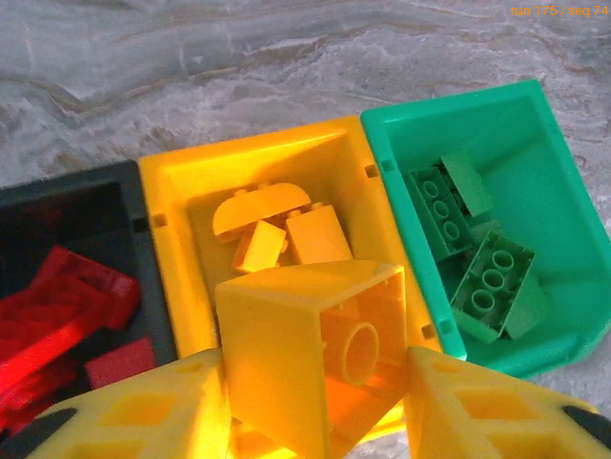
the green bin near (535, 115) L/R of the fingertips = right
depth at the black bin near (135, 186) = 7.2 in
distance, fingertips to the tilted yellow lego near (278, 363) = 0.8 in
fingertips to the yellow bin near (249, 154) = 1.4 in left, then 0.9 in up, then 5.0 in forward
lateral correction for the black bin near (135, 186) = left
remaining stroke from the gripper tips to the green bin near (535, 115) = 6.7 in
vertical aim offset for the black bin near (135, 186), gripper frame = 0.5 in up
